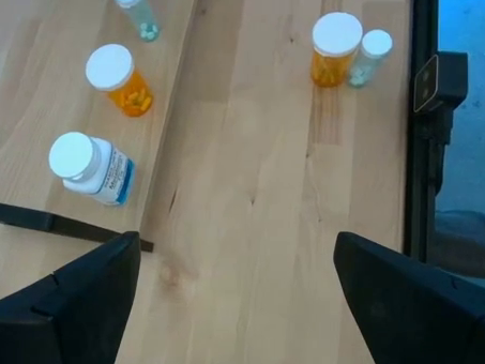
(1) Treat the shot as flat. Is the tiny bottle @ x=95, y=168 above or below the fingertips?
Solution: Above.
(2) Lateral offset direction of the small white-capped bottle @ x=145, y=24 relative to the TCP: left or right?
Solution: left
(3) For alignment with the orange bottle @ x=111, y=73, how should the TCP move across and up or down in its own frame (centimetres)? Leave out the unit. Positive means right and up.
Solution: -9.4, 5.0
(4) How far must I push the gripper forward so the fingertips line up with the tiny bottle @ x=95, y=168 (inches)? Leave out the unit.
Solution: 7.1
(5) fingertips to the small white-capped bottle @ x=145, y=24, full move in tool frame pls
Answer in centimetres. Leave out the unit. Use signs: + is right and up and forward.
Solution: -7.5, 10.0, 31.7
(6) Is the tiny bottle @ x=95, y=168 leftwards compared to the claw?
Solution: Yes.
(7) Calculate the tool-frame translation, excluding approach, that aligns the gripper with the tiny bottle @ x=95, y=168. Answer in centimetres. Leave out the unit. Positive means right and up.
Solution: -10.1, -2.4
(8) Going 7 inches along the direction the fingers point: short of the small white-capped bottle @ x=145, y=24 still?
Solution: Yes.
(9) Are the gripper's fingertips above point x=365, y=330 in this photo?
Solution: Yes.
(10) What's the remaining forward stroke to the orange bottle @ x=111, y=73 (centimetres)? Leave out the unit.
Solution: 23.2
